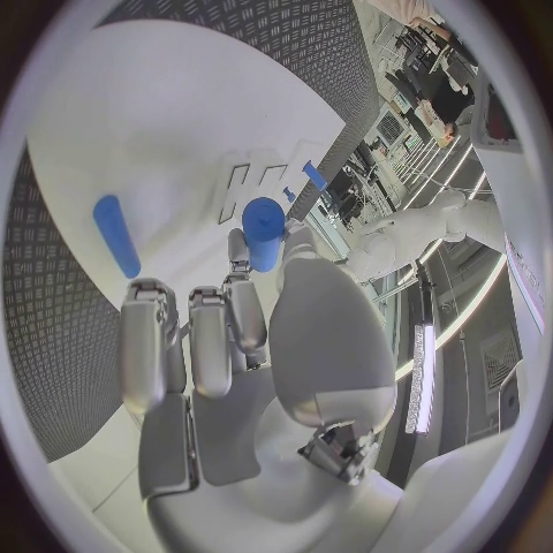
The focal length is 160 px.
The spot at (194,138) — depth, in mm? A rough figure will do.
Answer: ~72 mm
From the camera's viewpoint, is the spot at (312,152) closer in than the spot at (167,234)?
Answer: no
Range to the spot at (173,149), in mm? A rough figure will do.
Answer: ~66 mm
